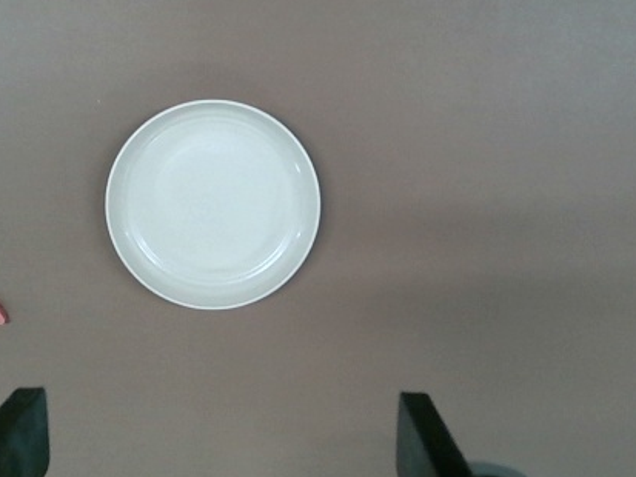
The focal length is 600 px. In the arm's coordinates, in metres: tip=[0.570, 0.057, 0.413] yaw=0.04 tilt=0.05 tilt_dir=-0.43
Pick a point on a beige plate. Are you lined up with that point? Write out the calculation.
Beige plate: at (213, 203)
Where the gripper would land: (232, 192)
Offset right in the picture ≈ -0.019 m
Offset up in the picture ≈ -0.011 m
Picture right, in the arm's axes = (cos(yaw), sin(yaw)) = (cos(0.04), sin(0.04)) = (0.999, 0.040)
Picture up, in the arm's axes = (-sin(yaw), cos(yaw)) = (-0.040, 0.999)
Move = offset right × picture right + offset up × picture up = -0.019 × (0.999, 0.040) + (-0.011) × (-0.040, 0.999) = (-0.019, -0.012) m
Goal = tip + move = (0.570, 0.057) + (-0.019, -0.012) = (0.551, 0.045) m
Length of the move = √((-0.019)² + (-0.012)²) = 0.022 m
Lined up (within 0.02 m)? 0.022 ≥ 0.02, so no
